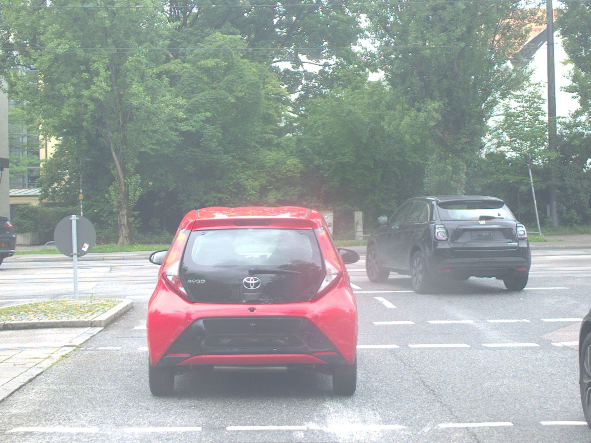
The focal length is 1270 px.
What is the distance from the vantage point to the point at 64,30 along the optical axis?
133 feet

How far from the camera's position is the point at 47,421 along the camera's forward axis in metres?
8.77

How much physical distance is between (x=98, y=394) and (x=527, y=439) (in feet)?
11.7

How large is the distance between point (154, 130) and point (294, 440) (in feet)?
137

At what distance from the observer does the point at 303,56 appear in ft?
220

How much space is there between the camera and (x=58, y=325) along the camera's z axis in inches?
589

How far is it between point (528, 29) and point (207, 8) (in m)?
30.9

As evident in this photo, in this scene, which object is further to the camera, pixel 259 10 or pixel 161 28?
pixel 259 10

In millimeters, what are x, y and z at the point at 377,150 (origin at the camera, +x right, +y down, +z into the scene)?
(3235, -2798, 49917)

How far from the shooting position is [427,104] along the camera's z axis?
4176cm

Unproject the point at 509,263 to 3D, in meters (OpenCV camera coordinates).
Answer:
(3.20, 0.62, 18.95)

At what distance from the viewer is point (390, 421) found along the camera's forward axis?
8877 millimetres

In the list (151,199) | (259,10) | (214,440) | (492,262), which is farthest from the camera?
(259,10)

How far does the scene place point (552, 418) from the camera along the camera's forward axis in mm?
8863

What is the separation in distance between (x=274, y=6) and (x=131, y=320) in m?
46.5

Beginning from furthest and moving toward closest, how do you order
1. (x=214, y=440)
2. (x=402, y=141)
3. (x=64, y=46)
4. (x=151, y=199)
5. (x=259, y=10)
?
(x=259, y=10), (x=151, y=199), (x=402, y=141), (x=64, y=46), (x=214, y=440)

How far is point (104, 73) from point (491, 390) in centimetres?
3981

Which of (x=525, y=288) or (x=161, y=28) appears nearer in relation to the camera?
(x=525, y=288)

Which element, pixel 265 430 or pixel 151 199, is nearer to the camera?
pixel 265 430

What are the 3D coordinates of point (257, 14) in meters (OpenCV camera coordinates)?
(-1.86, -10.16, 62.42)

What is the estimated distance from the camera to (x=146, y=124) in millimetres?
43789

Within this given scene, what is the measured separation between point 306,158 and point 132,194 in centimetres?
930

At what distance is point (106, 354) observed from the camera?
1243 cm
